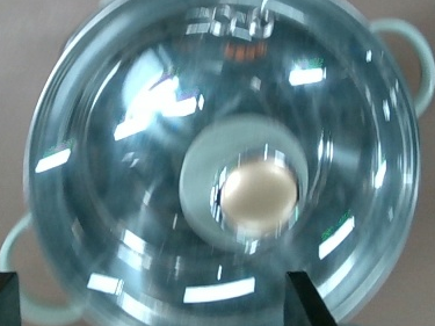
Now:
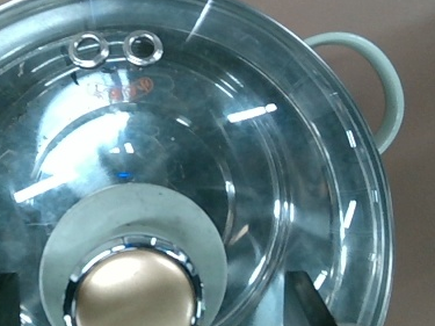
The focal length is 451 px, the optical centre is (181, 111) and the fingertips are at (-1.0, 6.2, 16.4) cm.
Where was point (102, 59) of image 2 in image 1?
[231, 25]
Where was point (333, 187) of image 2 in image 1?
[376, 136]
